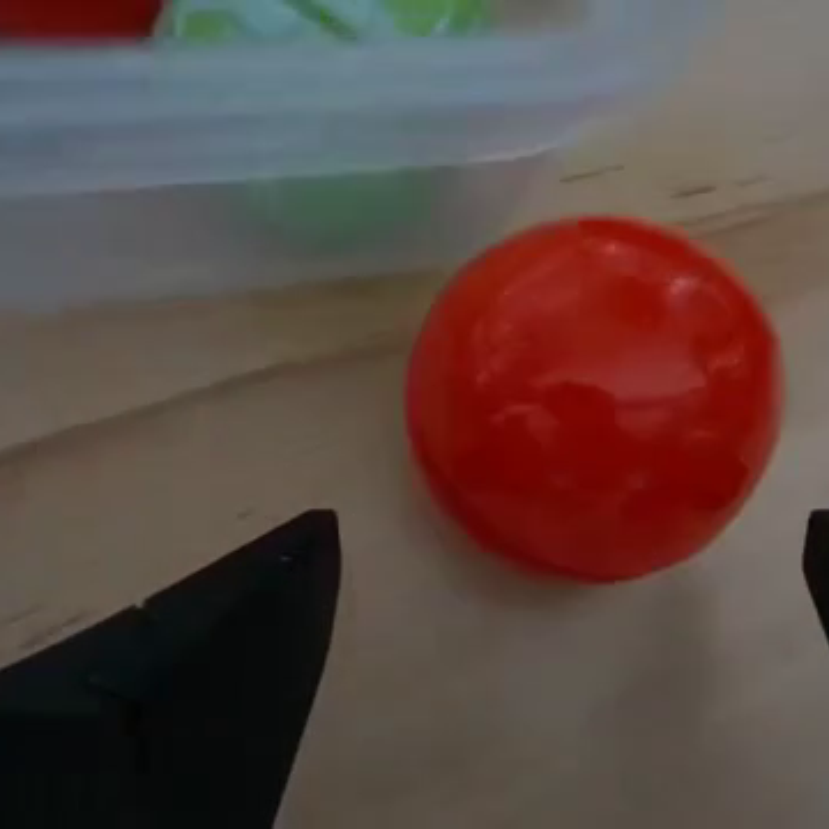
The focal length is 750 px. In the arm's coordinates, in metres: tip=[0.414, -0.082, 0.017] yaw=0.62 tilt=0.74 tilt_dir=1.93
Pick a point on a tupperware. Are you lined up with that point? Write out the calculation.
Tupperware: at (229, 139)
Going straight down, the gripper lands at: (578, 552)
Gap right in the picture ~ -0.047 m
Gap up in the picture ~ 0.030 m
Picture right, in the arm's axes = (cos(yaw), sin(yaw)) = (cos(0.62), sin(0.62)) = (0.814, 0.581)
Picture up, in the arm's axes = (-sin(yaw), cos(yaw)) = (-0.581, 0.814)
Move = gap right * picture right + gap up * picture up = -0.047 * (0.814, 0.581) + 0.030 * (-0.581, 0.814) = (-0.056, -0.003) m
Target = tip + move = (0.414, -0.082) + (-0.056, -0.003) = (0.358, -0.085) m
Distance to move = sqrt((-0.056)**2 + (-0.003)**2) = 0.056 m
Lined up (within 0.02 m)? 0.056 >= 0.02, so no
